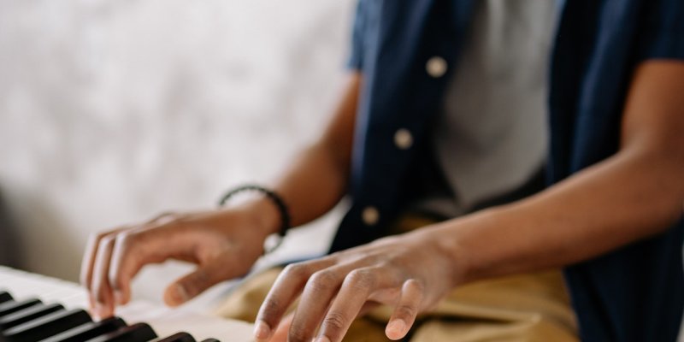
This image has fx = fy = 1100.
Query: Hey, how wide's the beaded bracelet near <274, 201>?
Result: Just about 60 mm.
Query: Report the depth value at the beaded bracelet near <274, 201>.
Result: It's about 1015 mm away.
